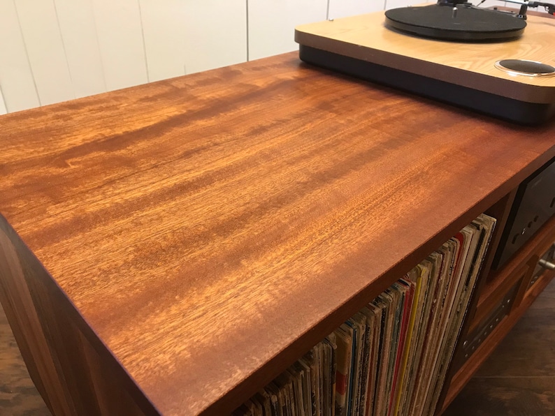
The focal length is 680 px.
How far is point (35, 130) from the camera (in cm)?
89.5
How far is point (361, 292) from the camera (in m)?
0.69
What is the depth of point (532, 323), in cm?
144.3
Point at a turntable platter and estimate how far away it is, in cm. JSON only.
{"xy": [455, 22], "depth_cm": 108.0}
